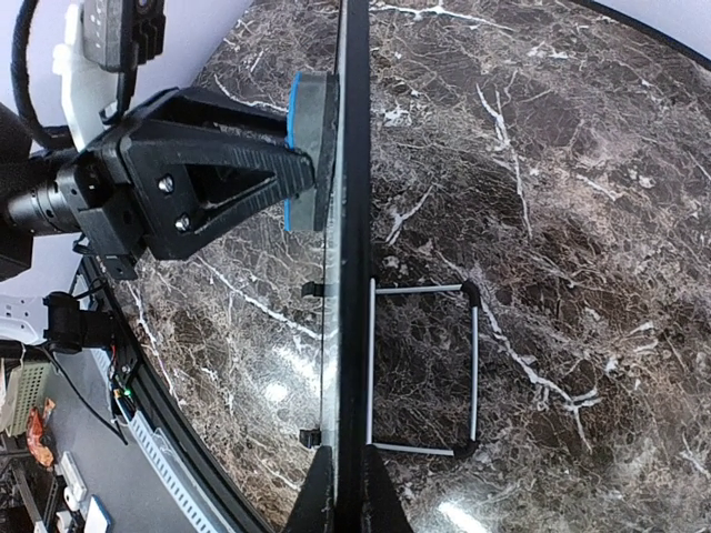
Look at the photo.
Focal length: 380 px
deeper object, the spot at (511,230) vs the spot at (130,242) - the spot at (511,230)
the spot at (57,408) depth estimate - 0.647 metres
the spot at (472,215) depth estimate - 0.334 metres
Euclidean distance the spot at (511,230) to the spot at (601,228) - 0.084 metres
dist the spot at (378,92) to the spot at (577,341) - 0.329 metres
